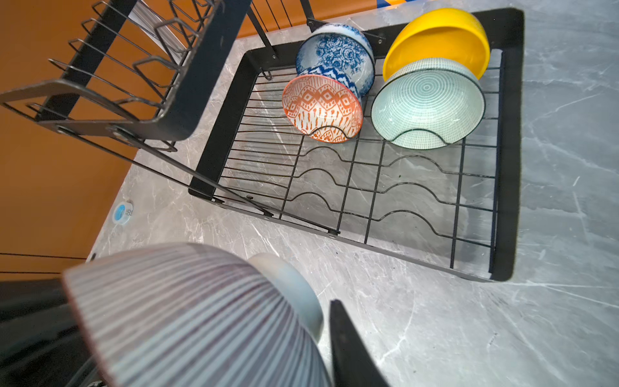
the pale green ringed bowl @ x=427, y=104 further from lens than the blue floral bowl @ x=337, y=54
Return a boolean.

false

the plain yellow bowl @ x=436, y=36 further from lens than the orange diamond bowl @ x=321, y=104
Return a boolean.

false

the surface at x=163, y=233 further from lens than the surface at x=388, y=132
Return a boolean.

true

the surface at x=331, y=98 further from lens than the surface at x=390, y=270
Return a boolean.

true

the surface at x=412, y=95 further from lens than the surface at x=73, y=361
Return a boolean.

true

Give me the depth of the surface at x=480, y=143.

27.0 centimeters

Using depth, how far is the pale green ringed bowl @ x=427, y=104 from the plain yellow bowl @ x=436, y=36?

6.7 centimeters

